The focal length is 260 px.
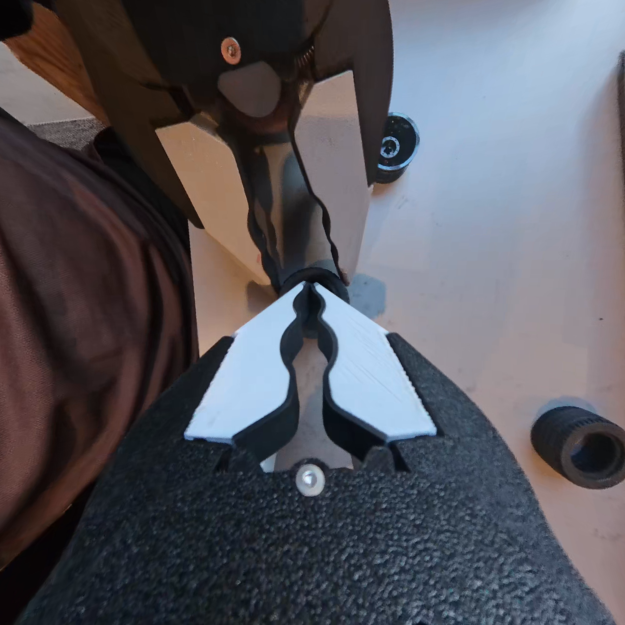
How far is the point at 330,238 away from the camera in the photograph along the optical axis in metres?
0.129

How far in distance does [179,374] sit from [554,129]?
1.096ft

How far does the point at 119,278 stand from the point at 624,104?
34.8 centimetres

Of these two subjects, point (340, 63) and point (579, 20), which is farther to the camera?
point (579, 20)

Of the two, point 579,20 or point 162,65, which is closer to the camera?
point 162,65

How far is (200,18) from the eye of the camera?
0.073 metres

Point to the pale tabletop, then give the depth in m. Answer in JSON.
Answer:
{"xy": [490, 253], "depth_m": 0.168}

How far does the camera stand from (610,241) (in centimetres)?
16.2

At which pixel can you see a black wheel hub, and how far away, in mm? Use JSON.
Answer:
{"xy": [397, 147], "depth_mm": 152}

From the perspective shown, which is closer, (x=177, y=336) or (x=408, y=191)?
(x=408, y=191)

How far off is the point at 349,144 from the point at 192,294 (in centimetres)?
21.4

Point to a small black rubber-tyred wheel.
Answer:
(333, 282)

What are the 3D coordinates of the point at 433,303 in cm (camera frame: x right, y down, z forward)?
(8.0, -0.6, 17.3)

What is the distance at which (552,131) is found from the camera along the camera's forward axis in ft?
0.521

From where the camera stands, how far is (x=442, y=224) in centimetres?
16.8

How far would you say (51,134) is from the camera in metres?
0.888

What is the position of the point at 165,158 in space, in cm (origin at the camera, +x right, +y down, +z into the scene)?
(-5.6, -5.9, 10.1)

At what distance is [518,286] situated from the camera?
6.64 inches

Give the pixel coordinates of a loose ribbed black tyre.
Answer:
(580, 446)

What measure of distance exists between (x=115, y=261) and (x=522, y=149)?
28.9cm

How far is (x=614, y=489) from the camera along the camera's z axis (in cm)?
17.6
